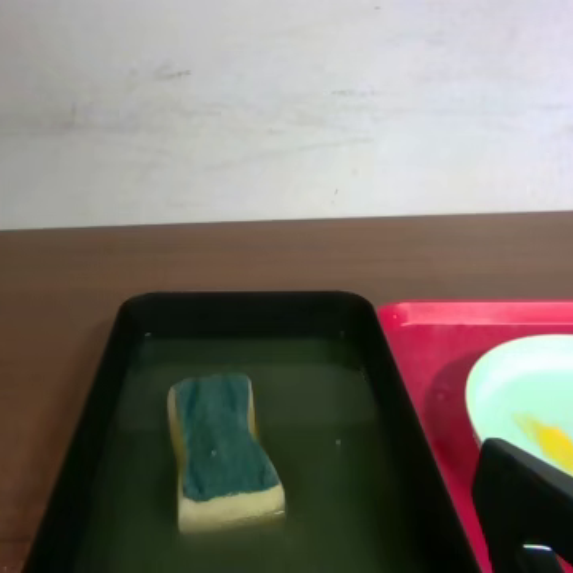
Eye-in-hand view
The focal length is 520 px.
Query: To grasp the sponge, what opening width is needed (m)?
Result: 0.048 metres
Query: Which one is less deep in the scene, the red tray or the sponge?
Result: the sponge
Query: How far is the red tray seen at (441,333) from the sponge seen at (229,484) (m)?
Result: 0.239 metres
